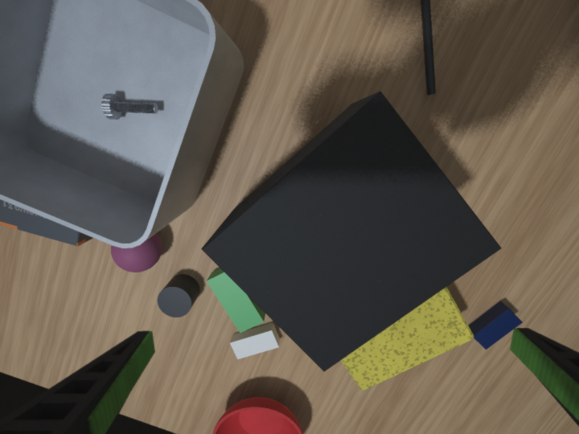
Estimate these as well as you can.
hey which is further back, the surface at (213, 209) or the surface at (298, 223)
surface at (213, 209)

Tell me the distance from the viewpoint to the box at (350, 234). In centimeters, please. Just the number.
18.7

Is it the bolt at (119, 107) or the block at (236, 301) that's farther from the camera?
block

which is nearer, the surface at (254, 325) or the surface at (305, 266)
surface at (305, 266)

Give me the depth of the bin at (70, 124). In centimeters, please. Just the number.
27.2

